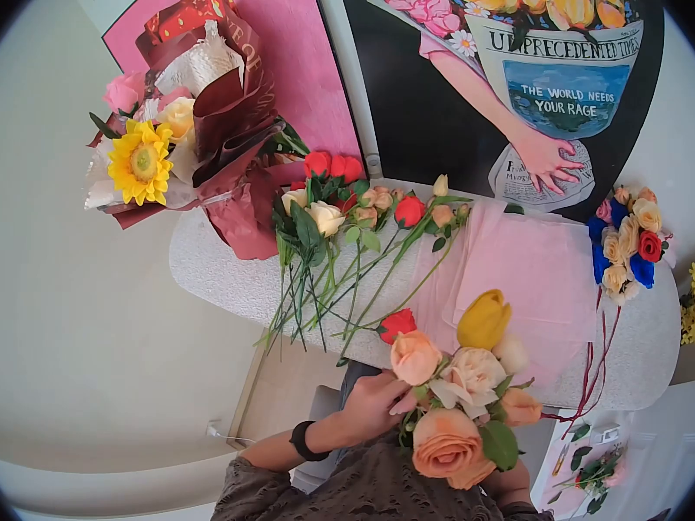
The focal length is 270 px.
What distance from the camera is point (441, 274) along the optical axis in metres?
0.415

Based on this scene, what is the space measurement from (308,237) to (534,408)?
384mm

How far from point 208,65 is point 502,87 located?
15.33 inches

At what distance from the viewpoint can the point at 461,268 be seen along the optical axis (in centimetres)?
38.9

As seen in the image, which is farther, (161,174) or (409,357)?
(161,174)

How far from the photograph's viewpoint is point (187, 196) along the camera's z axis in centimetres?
30.5

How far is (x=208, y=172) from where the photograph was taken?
0.263 meters

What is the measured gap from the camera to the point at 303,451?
307mm

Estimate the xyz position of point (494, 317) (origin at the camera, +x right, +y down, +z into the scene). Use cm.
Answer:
(9.1, 3.5, 14.4)

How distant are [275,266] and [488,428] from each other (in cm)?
46.8

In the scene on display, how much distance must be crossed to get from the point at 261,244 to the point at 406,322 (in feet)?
0.970

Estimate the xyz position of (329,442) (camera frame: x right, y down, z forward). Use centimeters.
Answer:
(-2.2, 23.7, 28.9)

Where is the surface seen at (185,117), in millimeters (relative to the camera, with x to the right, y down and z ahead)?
(-175, -157, 221)

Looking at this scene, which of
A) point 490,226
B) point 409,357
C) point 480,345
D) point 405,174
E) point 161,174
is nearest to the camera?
point 409,357

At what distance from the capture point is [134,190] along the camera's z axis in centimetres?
21.5

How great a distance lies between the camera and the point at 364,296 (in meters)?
0.447

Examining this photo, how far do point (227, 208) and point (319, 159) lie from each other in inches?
7.50

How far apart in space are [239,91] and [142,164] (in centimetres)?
14.2

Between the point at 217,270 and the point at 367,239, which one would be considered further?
the point at 217,270

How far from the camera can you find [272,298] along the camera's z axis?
0.491m

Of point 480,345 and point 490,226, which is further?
point 490,226

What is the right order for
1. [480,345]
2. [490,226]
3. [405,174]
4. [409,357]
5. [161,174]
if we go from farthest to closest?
[405,174] → [490,226] → [161,174] → [480,345] → [409,357]

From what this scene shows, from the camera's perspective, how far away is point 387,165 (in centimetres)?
51.2
